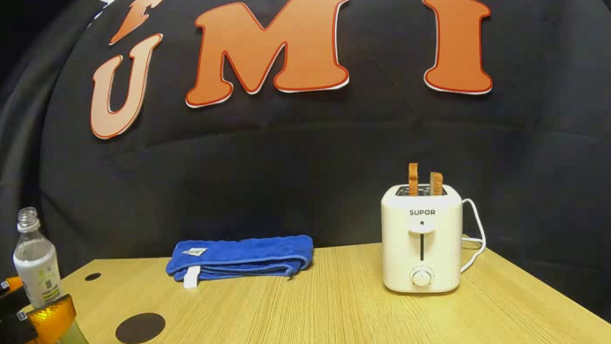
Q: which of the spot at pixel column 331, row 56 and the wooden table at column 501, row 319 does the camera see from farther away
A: the spot at pixel column 331, row 56
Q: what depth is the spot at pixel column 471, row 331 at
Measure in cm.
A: 24.6 centimetres
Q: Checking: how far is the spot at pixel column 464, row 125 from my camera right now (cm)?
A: 57.7 centimetres
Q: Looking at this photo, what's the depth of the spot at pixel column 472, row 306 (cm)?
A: 30.6 centimetres
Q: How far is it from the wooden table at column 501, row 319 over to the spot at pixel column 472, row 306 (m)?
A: 0.058 metres
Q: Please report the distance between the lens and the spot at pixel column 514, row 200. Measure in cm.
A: 57.7 centimetres
